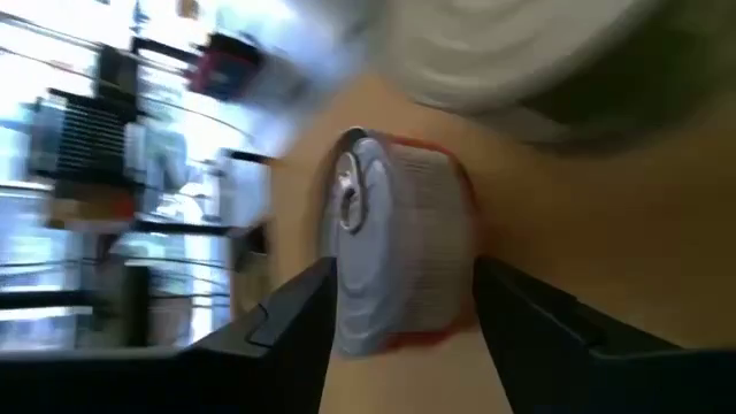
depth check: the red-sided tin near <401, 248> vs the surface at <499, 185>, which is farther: It's the surface at <499, 185>.
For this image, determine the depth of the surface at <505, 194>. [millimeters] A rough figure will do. Roughly 146 mm from the viewpoint.
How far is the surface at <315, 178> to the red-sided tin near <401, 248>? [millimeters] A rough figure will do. Roughly 156 mm in a straight line.
